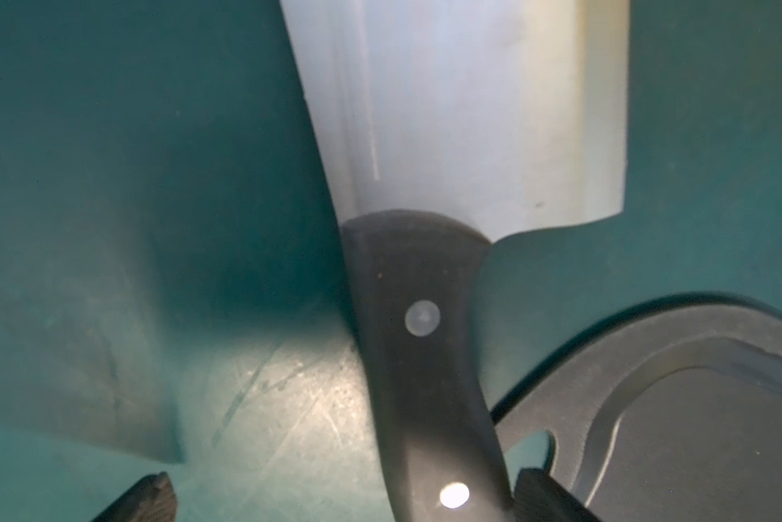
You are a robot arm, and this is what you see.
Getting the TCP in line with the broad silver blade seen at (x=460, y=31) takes 0.023 m right and 0.095 m up.
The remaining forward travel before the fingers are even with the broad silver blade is 0.023 m.
